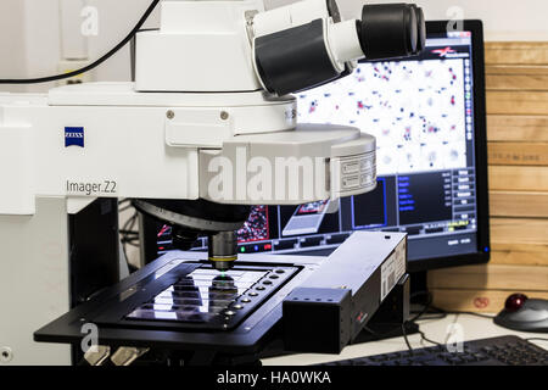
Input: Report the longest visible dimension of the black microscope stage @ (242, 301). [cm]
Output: Somewhere around 39 centimeters.
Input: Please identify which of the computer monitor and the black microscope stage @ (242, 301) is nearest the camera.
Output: the black microscope stage
